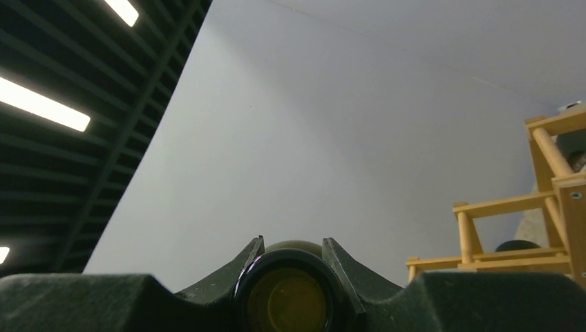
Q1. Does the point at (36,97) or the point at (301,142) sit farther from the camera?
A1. point at (36,97)

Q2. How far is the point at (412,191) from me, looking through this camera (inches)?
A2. 29.0

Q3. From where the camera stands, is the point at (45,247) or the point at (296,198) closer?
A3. point at (296,198)

